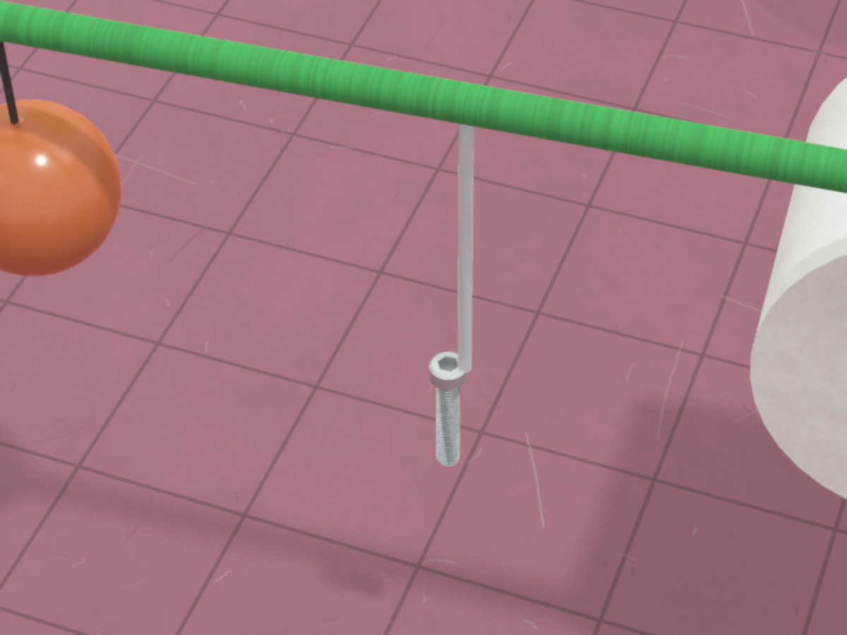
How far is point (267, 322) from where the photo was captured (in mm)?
648

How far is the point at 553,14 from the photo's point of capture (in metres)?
0.760

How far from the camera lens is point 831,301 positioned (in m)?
0.441

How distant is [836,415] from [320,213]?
0.863ft

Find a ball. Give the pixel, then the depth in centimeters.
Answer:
(53,189), 47.2 centimeters

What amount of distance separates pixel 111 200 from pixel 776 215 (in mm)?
276

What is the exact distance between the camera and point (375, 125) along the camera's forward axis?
716mm

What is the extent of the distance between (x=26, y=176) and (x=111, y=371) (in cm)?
17.1

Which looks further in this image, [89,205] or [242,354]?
[242,354]

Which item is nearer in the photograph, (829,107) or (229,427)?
(829,107)

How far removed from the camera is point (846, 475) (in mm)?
473

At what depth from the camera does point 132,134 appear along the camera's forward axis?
2.342 ft

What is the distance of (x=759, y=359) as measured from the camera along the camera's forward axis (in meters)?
0.458

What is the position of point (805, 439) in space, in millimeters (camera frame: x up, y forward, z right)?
(-28, 469, 89)

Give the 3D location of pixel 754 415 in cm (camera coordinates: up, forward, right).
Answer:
(-3.0, 61.8, 10.1)

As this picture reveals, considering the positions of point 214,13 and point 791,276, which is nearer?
point 791,276

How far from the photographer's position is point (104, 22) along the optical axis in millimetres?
447

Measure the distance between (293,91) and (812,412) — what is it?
0.139 metres
